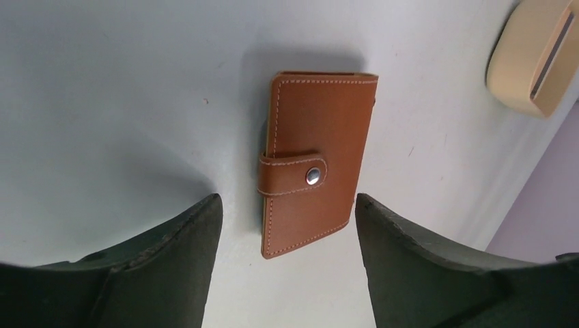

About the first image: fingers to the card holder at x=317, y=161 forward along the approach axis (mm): 22
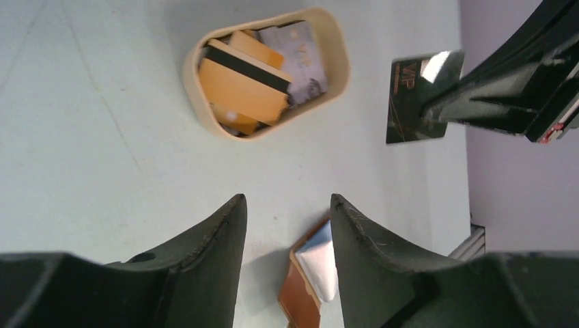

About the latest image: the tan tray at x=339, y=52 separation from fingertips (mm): 261
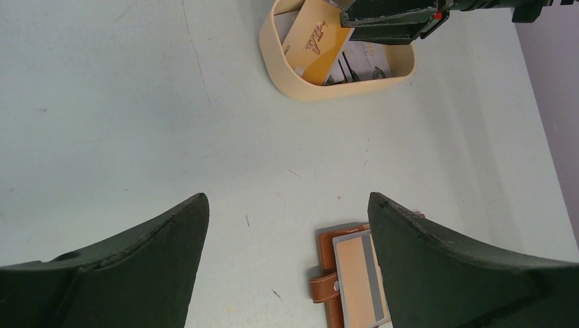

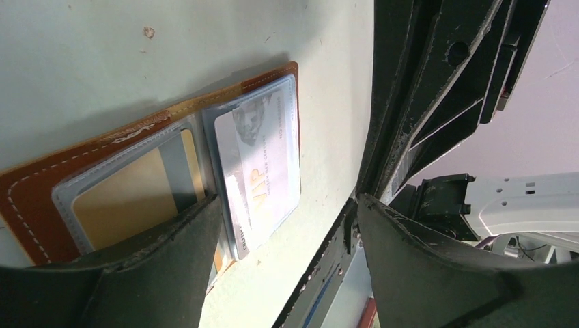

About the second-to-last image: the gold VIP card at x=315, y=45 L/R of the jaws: right
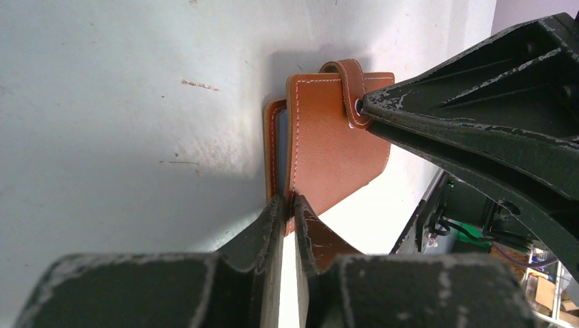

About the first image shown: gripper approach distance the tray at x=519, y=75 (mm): 162
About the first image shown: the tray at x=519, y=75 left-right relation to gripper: right
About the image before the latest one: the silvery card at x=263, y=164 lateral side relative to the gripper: left
